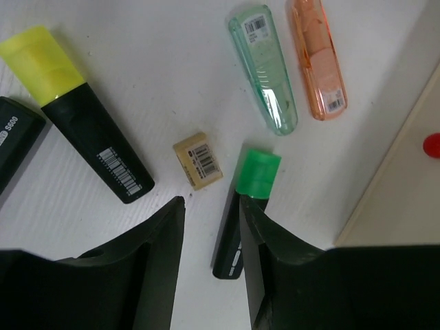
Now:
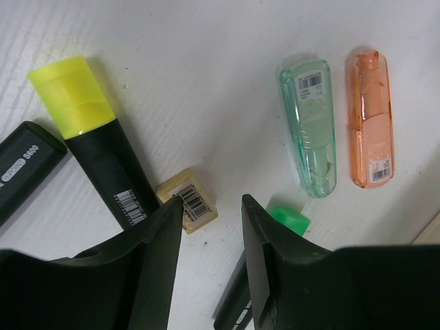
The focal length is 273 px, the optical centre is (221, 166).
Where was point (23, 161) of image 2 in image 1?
[6, 133]
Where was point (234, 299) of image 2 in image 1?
[226, 243]
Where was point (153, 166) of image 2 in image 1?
[129, 126]
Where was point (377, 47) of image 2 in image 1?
out of view
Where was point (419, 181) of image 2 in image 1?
[373, 110]
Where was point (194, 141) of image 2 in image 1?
[162, 97]
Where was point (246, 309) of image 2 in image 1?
[239, 250]
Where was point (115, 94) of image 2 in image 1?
[81, 62]
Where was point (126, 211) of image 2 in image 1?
[111, 169]
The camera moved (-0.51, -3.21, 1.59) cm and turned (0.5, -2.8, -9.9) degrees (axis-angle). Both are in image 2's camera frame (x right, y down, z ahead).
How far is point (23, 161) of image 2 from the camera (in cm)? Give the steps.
Match in image 1: (6, 133)
Lens distortion: small
With the camera's turn undone = (6, 133) rotated by (-0.5, 2.8, 9.9) degrees = (35, 103)
Shift in y = 103 - 161 = -58 px
Pixels from centre = 103 - 166 = -63 px
Depth = (focal length * move down - pixels from centre * move ahead) / shift = (273 * (-3.21) - (-63) * 1.59) / (-58) = (-876.33 - (-100.17)) / (-58) = -776.16 / (-58) = 13.4 cm
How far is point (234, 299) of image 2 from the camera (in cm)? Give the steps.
Match in image 1: (226, 243)
Lens distortion: small
With the camera's turn undone = (226, 243) rotated by (-0.5, 2.8, 9.9) degrees = (226, 247)
Shift in y = 247 - 299 = -52 px
Pixels from centre = 247 - 166 = 81 px
Depth = (focal length * move down - pixels from centre * move ahead) / shift = (273 * (-3.21) - 81 * 1.59) / (-52) = (-876.33 - 128.79) / (-52) = -1005.12 / (-52) = 19.3 cm
